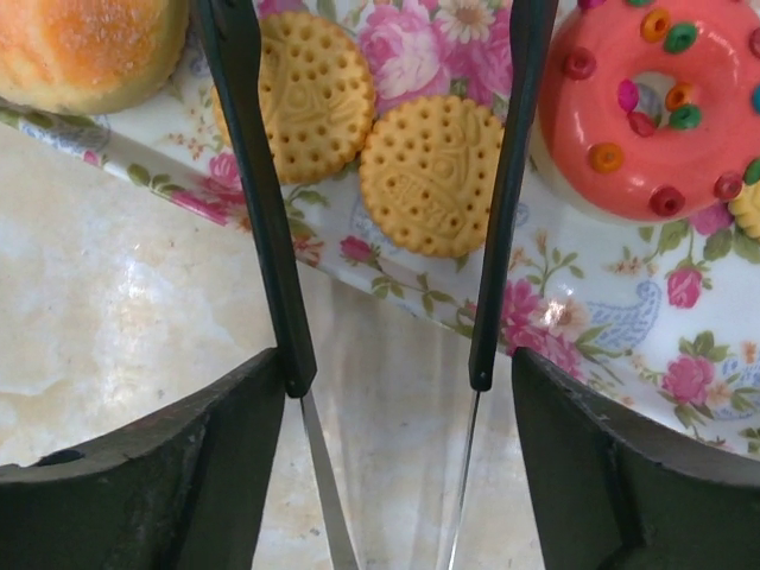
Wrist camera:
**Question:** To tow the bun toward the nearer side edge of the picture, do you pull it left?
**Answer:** yes

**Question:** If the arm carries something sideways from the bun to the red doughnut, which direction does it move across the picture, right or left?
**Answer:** right

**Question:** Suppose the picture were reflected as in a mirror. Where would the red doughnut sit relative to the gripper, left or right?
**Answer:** left

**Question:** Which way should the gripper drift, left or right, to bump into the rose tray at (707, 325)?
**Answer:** right

